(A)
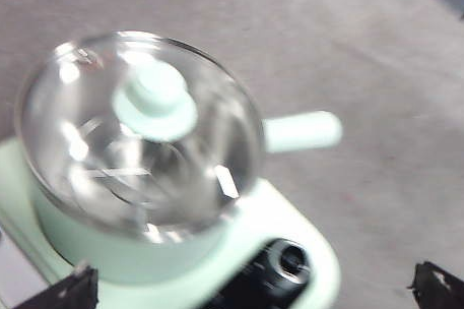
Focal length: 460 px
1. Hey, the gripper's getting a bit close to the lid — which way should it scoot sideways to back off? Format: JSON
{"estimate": "right"}
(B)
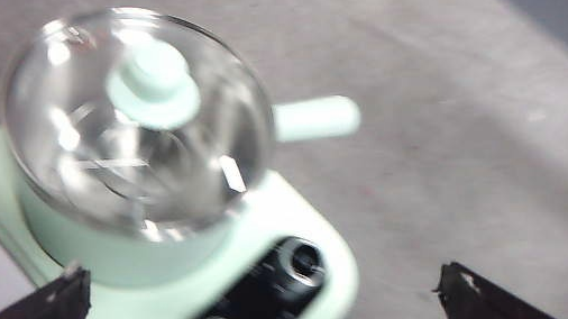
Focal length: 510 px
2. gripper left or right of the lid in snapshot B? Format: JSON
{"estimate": "right"}
